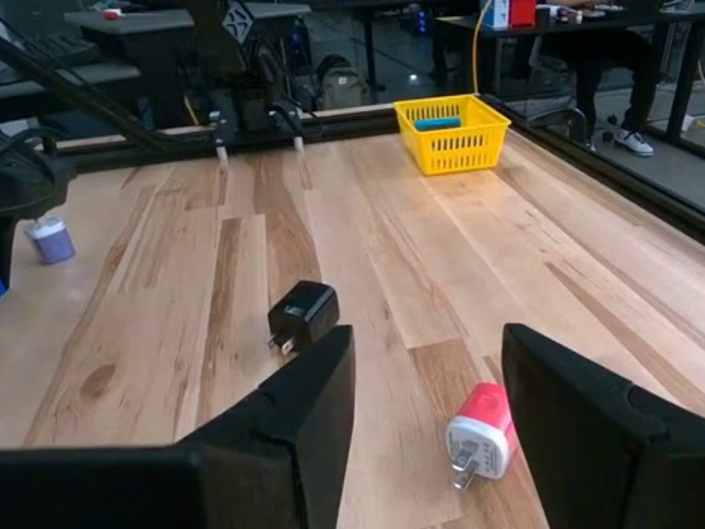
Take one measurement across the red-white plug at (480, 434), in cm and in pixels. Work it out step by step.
Physical size ~ 4.0 cm
Edges: (472, 391), (488, 477)
Apparent size = sqrt((488 - 472)**2 + (477 - 391)**2) = 87 px
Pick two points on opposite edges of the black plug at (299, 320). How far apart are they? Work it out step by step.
Physical size ~ 5.5 cm
Edges: (273, 347), (331, 289)
Apparent size = sqrt((331 - 273)**2 + (347 - 289)**2) = 82 px
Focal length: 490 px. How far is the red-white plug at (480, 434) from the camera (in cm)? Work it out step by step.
Distance from the camera = focal length * physical size / apparent size = 490 * 4.0 / 87 = 22.5 cm
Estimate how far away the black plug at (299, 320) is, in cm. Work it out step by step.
Distance from the camera = focal length * physical size / apparent size = 490 * 5.5 / 82 = 32.9 cm
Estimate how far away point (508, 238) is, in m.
0.45
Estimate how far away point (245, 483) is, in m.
0.04
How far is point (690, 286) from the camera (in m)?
0.36
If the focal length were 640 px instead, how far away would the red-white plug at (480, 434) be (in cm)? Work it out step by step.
Distance from the camera = focal length * physical size / apparent size = 640 * 4.0 / 87 = 29.4 cm
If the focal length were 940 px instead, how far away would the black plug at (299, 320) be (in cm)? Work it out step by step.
Distance from the camera = focal length * physical size / apparent size = 940 * 5.5 / 82 = 63.0 cm
